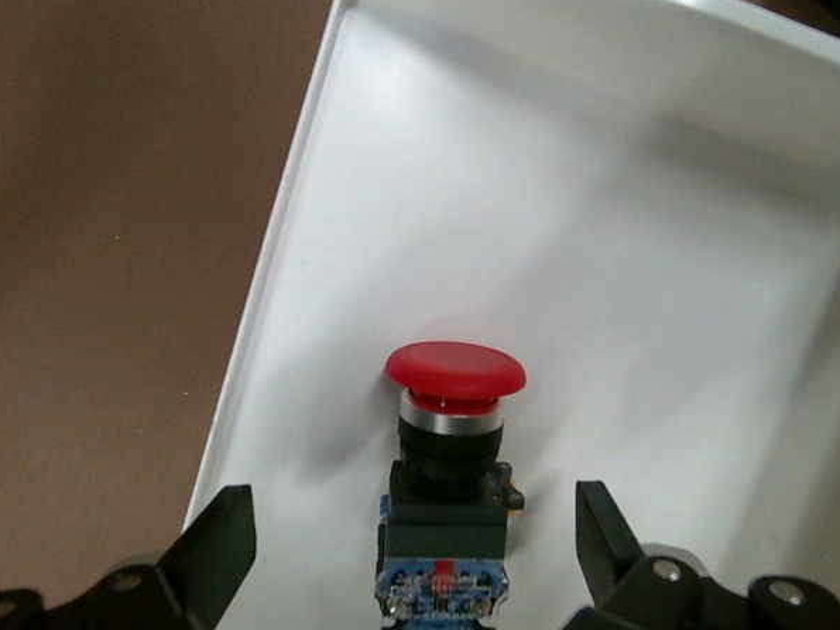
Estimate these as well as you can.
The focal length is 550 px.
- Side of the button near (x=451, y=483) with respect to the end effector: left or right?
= right
